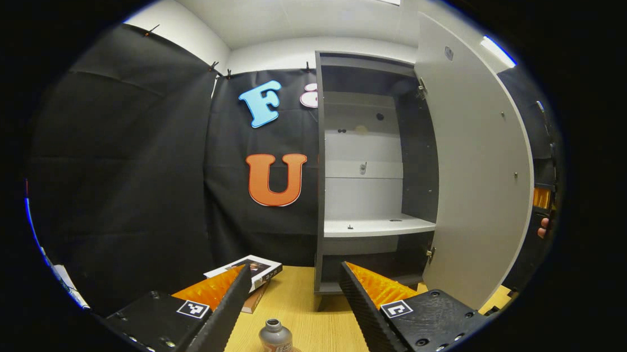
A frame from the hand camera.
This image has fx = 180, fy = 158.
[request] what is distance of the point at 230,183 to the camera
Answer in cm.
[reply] 83 cm or so.
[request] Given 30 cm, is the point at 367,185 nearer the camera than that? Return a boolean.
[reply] false
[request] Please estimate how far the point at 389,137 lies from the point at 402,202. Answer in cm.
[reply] My estimate is 31 cm.
